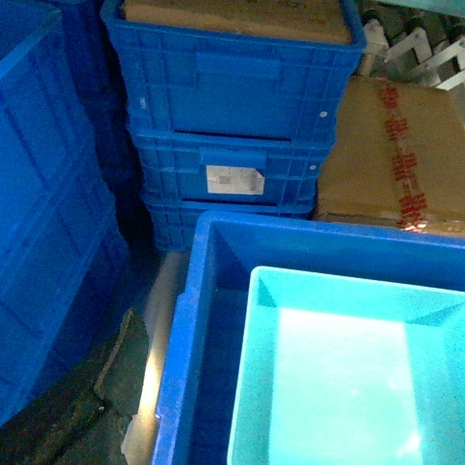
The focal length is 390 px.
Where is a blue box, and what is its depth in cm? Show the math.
Location: (176, 160)
Endpoints: (142, 165), (317, 175)
Size in pixels = sqrt((317 - 142)^2 + (175 - 165)^2) = 175 px
Physical size: about 28.5 cm
Depth = focal length * physical size / size in pixels = 390 * 28.5 / 175 = 63.5 cm
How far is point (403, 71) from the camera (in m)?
1.023
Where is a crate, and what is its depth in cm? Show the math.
Location: (194, 82)
Endpoints: (122, 71), (353, 71)
Size in pixels = 353 - 122 = 231 px
Physical size: about 29.9 cm
Depth = focal length * physical size / size in pixels = 390 * 29.9 / 231 = 50.5 cm
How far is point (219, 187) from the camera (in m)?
0.677
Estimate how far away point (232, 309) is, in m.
0.589
